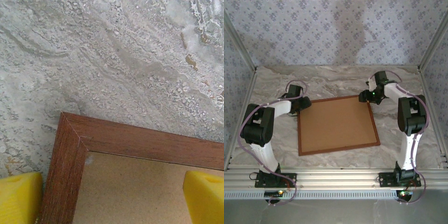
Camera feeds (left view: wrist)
what correction lines the end effector up with the backing board at x=136, y=187? horizontal and vertical
Report lengths in cm.
Answer:
right by 1.3 and down by 0.8
